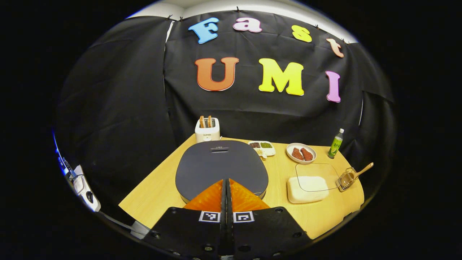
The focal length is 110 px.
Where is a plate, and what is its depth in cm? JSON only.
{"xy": [301, 153], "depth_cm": 59.2}
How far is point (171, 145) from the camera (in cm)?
91.9
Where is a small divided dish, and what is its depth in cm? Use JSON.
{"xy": [262, 147], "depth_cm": 66.9}
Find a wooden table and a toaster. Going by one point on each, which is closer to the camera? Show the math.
Wooden table: at (158, 189), depth ~ 33.0 cm
Toaster: at (207, 130), depth ~ 54.4 cm
Depths: 33.0 < 54.4
Closer: wooden table
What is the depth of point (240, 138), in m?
0.894
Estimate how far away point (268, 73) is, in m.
0.681
